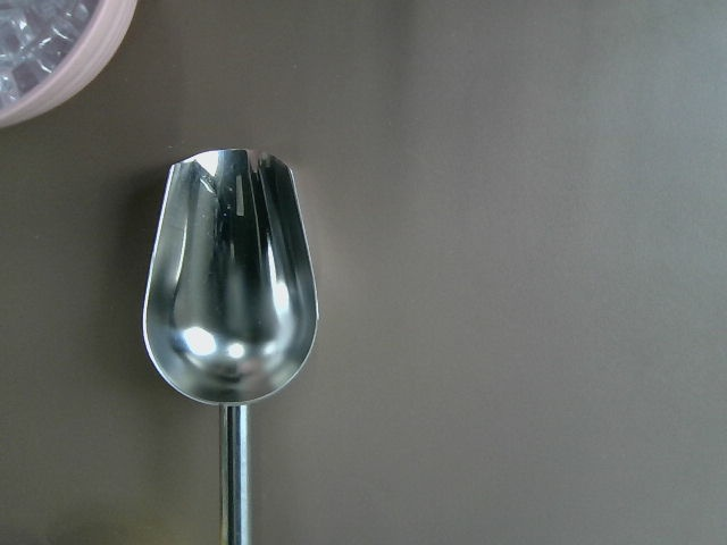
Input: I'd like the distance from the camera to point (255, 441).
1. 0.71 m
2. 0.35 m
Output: 2. 0.35 m
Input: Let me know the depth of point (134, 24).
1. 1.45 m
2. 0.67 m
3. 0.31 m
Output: 3. 0.31 m
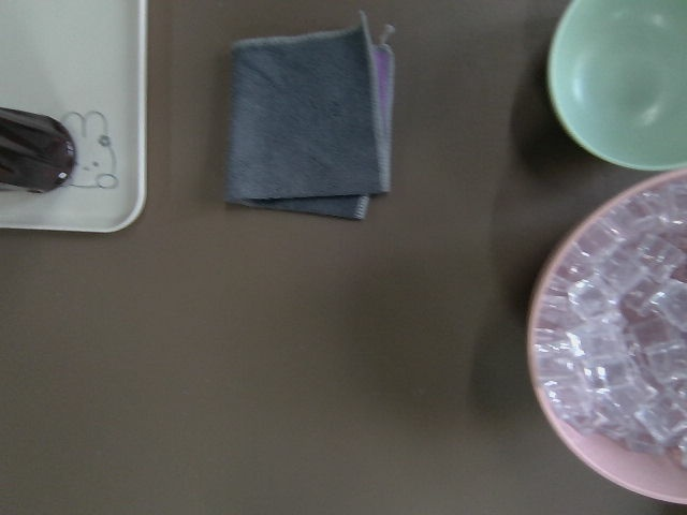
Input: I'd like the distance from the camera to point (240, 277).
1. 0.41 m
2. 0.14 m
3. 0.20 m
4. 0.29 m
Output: 1. 0.41 m
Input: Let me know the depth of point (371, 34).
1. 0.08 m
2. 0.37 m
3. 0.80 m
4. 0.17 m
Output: 2. 0.37 m
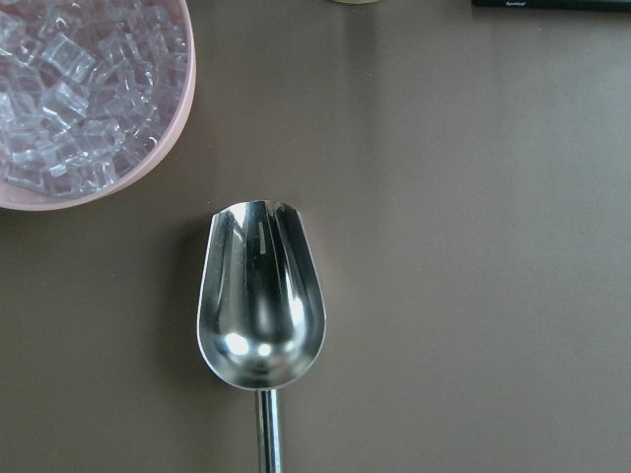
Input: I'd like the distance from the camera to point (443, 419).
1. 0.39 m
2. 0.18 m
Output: 1. 0.39 m
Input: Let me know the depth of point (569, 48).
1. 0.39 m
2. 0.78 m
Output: 1. 0.39 m
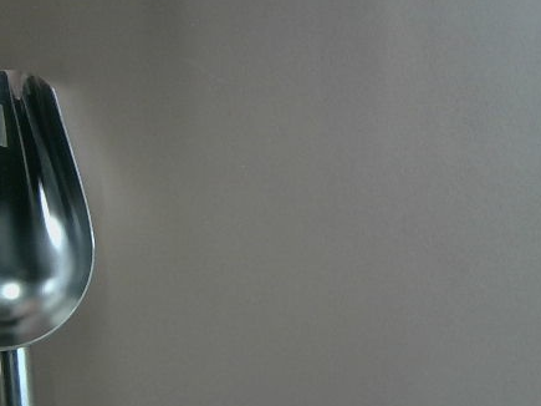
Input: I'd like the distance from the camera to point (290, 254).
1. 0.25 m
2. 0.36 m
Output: 2. 0.36 m
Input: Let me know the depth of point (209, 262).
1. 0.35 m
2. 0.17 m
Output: 1. 0.35 m
